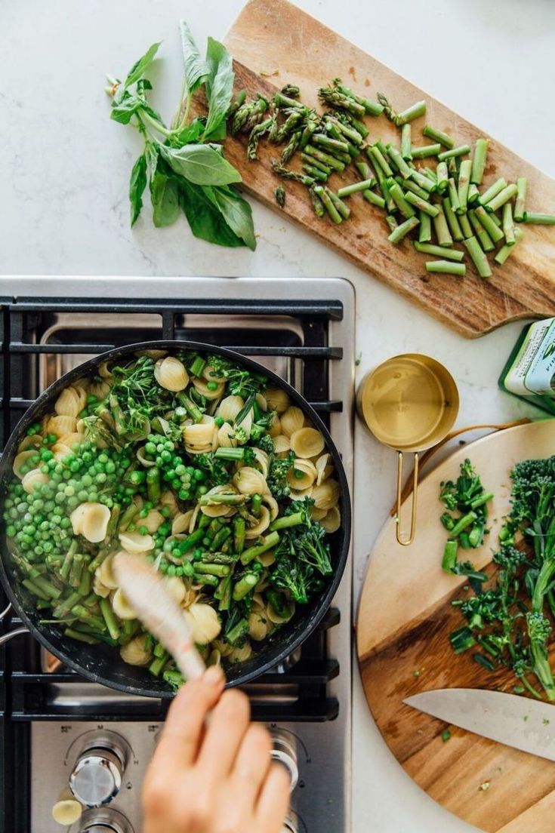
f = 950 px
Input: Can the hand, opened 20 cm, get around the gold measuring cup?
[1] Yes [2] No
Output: [1] Yes
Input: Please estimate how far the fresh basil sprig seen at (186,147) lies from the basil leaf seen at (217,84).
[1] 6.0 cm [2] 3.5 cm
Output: [1] 6.0 cm
